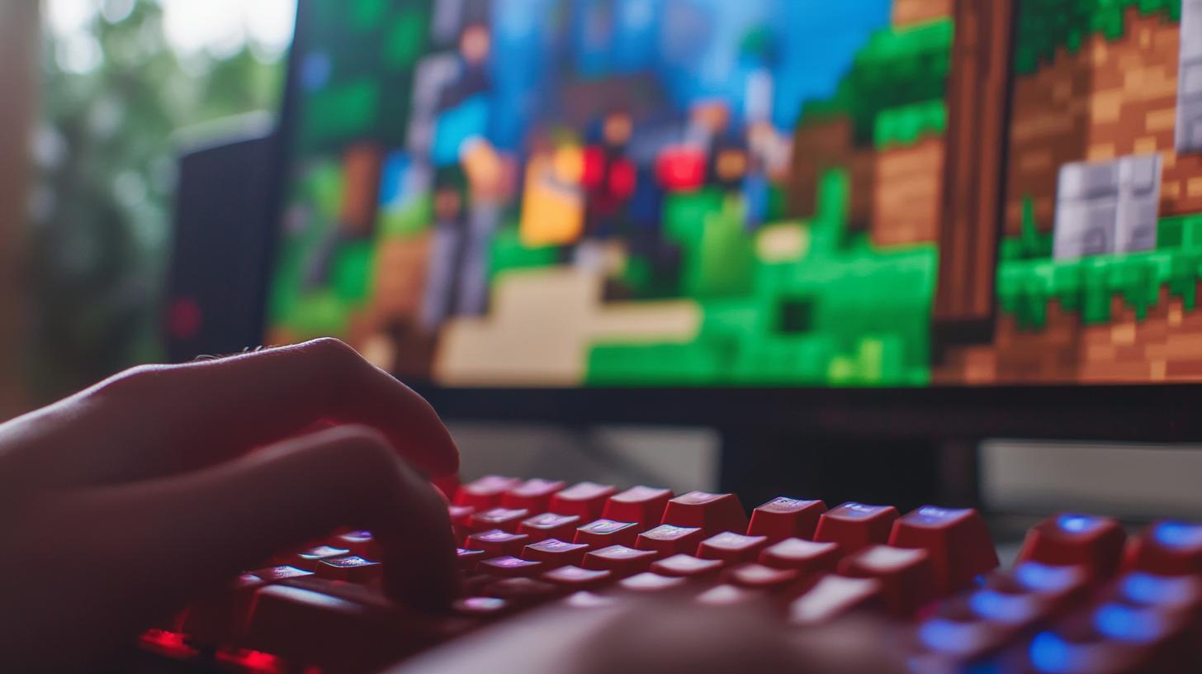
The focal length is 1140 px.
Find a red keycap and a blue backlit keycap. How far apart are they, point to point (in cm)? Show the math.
Red keycap: pixel (948, 544), depth ≈ 21.3 cm
Blue backlit keycap: pixel (1076, 543), depth ≈ 20.0 cm
Gap in the image plane ≈ 1.9 cm
Depth gap = 21.3 - 20.0 = 1.3 cm
Straight-line distance = √(gap in the image plane² + depth gap²) = √(1.9² + 1.3²) = 2.3 cm
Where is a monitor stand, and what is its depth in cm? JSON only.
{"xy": [850, 470], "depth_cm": 34.6}
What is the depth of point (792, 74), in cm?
33.5
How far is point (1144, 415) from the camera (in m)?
0.27
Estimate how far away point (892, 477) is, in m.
0.34
